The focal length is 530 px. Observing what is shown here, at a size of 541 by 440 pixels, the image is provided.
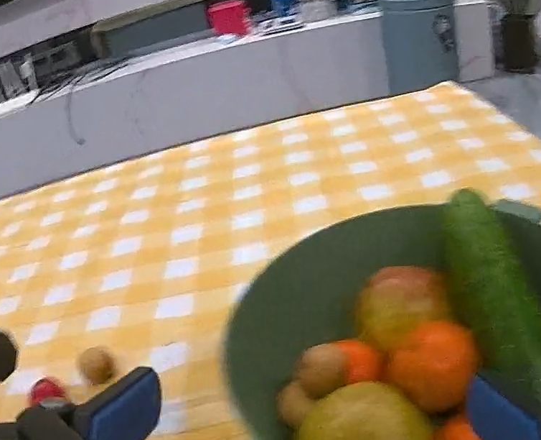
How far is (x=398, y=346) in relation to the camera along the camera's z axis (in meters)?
0.280

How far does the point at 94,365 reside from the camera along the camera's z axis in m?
0.358

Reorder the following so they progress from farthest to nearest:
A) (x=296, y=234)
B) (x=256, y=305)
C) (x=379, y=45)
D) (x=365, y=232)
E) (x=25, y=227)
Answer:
(x=379, y=45) > (x=25, y=227) > (x=296, y=234) > (x=365, y=232) > (x=256, y=305)

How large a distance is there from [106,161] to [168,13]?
2.017 feet

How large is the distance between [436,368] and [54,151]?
188.0 centimetres

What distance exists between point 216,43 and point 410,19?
707 millimetres

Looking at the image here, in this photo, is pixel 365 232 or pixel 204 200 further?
pixel 204 200

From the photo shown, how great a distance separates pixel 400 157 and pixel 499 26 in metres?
1.692

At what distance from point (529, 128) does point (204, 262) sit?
1.387 m

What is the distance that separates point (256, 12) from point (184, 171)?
1545 mm

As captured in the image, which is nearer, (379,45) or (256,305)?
(256,305)

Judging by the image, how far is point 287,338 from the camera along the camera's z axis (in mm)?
304

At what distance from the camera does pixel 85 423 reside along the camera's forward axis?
0.315 feet

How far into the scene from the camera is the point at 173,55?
6.121 feet

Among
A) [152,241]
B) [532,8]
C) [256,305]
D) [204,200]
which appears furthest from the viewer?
[532,8]

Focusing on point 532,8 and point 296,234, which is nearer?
point 296,234

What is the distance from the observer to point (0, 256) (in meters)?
0.582

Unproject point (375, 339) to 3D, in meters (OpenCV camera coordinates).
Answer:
(0.058, 0.066, 0.290)

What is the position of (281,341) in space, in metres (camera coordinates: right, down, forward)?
(0.006, 0.068, 0.299)

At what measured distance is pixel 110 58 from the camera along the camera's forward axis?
2010mm

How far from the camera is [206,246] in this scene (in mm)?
491

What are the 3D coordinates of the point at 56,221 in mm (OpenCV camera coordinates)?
(-263, -1, 625)

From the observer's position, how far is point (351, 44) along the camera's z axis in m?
1.799
